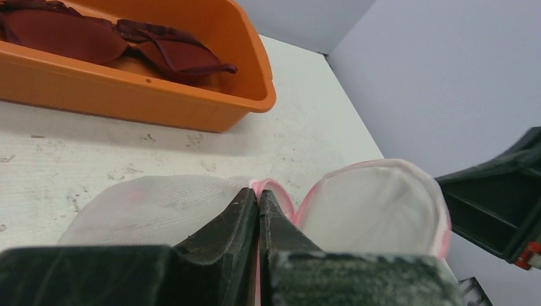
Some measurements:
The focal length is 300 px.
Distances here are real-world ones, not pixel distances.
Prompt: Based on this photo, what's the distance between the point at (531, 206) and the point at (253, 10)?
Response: roughly 0.703m

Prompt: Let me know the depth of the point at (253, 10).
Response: roughly 0.743m

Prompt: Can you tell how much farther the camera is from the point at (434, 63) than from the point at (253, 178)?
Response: roughly 0.250m

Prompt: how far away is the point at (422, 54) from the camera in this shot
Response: roughly 0.751m

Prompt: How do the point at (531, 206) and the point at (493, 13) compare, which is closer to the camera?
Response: the point at (531, 206)

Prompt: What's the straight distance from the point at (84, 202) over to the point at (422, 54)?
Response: roughly 0.784m

